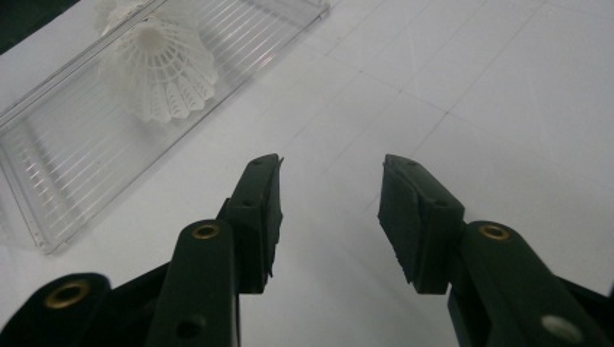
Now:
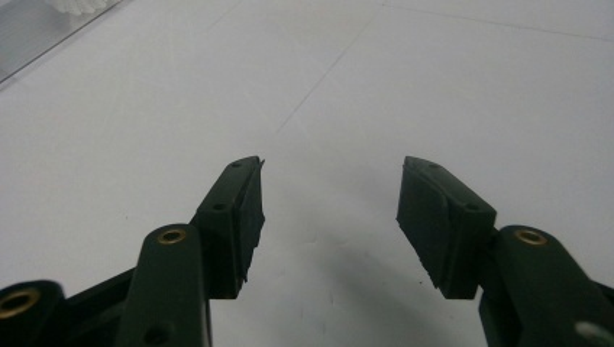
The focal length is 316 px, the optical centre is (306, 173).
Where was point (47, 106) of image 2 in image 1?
hidden
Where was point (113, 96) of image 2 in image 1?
hidden
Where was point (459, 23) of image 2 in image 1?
out of view
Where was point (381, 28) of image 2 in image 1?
out of view
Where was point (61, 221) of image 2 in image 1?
out of view
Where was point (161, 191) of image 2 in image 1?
out of view
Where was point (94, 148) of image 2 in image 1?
out of view
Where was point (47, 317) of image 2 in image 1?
on the gripper
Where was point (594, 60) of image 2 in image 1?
out of view
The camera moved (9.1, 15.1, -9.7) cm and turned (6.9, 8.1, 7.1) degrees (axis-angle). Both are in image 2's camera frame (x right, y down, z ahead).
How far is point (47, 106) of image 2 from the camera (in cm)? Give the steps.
Same point in image 1: hidden, so can't triangulate
Depth by eye ≈ 23.2 cm
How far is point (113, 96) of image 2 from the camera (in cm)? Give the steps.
Same point in image 1: hidden, so can't triangulate
Depth by eye ≈ 22.5 cm
